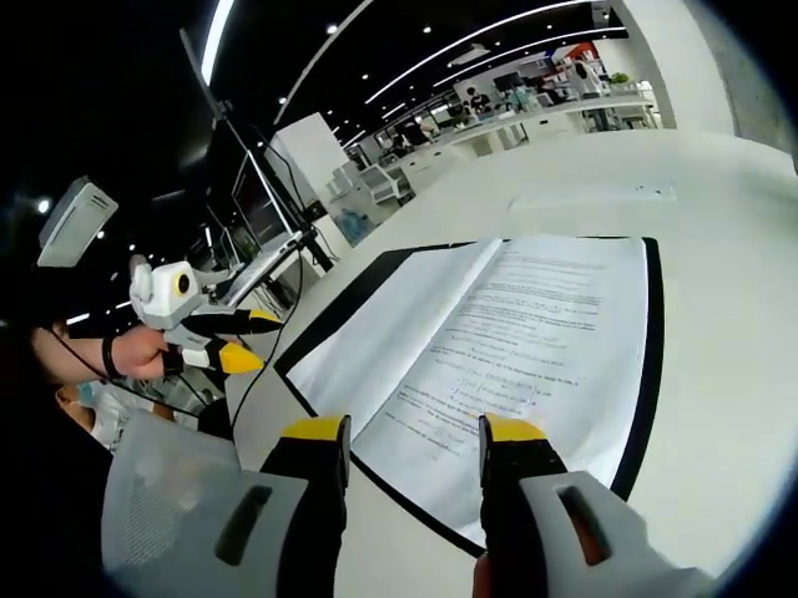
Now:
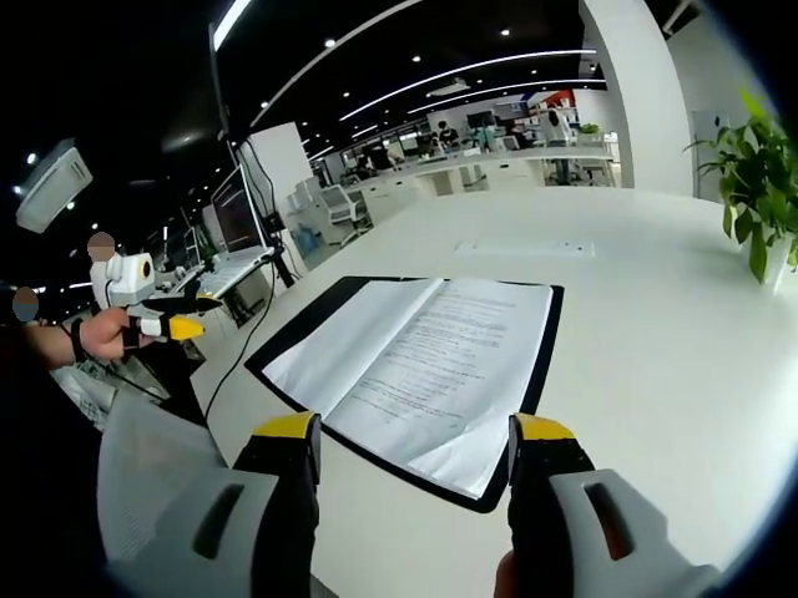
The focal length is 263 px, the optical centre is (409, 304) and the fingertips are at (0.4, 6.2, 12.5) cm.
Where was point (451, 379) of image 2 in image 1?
[529, 387]
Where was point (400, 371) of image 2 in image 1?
[453, 376]
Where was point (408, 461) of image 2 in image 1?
[464, 523]
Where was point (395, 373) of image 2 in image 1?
[446, 378]
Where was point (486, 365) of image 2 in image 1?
[581, 360]
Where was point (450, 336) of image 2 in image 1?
[522, 318]
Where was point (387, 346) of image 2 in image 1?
[434, 338]
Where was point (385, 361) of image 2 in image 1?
[432, 361]
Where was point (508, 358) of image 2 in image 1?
[611, 346]
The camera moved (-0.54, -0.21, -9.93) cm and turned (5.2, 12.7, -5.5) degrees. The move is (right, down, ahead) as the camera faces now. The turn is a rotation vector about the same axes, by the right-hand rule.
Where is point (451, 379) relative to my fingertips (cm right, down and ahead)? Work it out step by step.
In image 1: (529, 387)
Lens distortion: too large to triangulate
Depth by eye ~ 26.4 cm
Right of the camera ~ 4.4 cm
Down from the camera ~ 7.8 cm
From the fingertips = (right, down, depth) - fingertips = (4.4, 7.8, 26.4) - (0.4, 6.2, 12.5) = (4.0, 1.6, 13.9) cm
Between the fingers? no
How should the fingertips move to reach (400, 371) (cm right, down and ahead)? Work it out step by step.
In image 1: (453, 376)
Lens distortion: small
Without the rotation = (453, 376) rotated by (-5.2, -12.7, 5.5) degrees = (386, 403)
Disparity in y = 403 - 371 = 32 px
Pixels from centre = 403 - 304 = 99 px
Depth = (focal length * move down - pixels from centre * move ahead) / disparity = (263 * (-0.21) - 99 * (-9.93)) / 32 = (-55.23 - (-983.07)) / 32 = 927.84 / 32 = 29.0 cm
Right of the camera ~ -1.0 cm
Down from the camera ~ 7.6 cm
From the fingertips = (right, down, depth) - fingertips = (-1.0, 7.6, 29.0) - (0.4, 6.2, 12.5) = (-1.4, 1.4, 16.5) cm
Between the fingers? no
